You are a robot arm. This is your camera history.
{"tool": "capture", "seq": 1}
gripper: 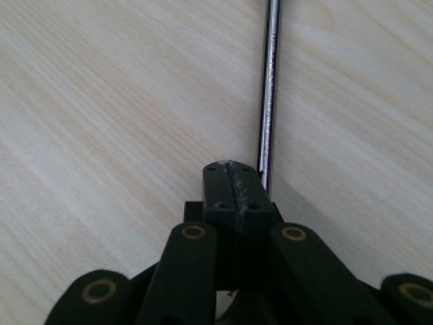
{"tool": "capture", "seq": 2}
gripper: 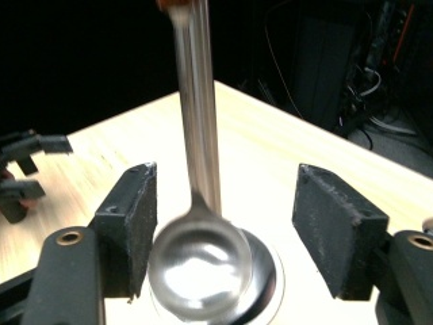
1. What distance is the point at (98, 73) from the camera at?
about 1089 mm
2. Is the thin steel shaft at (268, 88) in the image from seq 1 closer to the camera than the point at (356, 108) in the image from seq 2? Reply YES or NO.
YES
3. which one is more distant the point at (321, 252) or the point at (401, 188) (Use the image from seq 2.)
the point at (401, 188)
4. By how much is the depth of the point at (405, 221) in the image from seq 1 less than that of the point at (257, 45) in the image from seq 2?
1277 mm
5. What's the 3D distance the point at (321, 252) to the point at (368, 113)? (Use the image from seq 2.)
about 1789 mm
